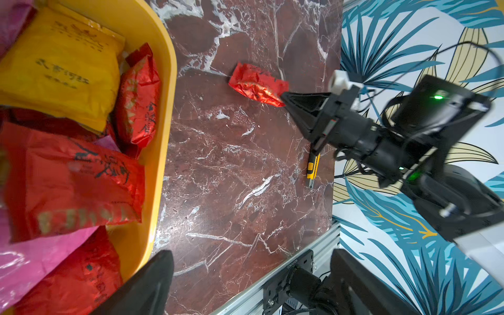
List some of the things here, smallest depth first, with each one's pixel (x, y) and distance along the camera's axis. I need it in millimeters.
yellow foil packet: [61, 65]; 125 mm
pink foil packet: [108, 142]; 151 mm
yellow plastic bin: [134, 20]; 159 mm

